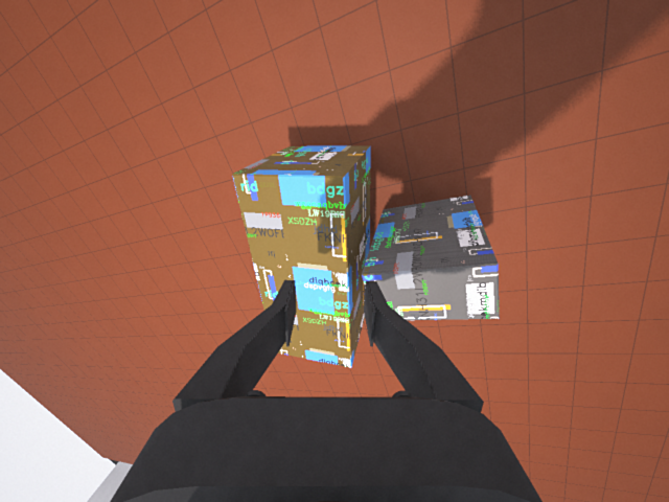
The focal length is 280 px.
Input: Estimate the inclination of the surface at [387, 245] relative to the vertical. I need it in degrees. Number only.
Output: 0
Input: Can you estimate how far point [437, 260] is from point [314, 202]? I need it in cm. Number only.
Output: 7.8
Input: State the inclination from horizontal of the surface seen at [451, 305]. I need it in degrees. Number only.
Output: 0
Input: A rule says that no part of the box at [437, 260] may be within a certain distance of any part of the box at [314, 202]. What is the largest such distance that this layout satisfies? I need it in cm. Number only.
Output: 1.2
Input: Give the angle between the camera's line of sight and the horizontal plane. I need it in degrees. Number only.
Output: 56
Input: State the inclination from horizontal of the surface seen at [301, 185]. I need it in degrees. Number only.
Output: 0
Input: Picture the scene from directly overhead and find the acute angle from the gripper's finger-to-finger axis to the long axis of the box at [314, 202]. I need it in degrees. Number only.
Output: 86
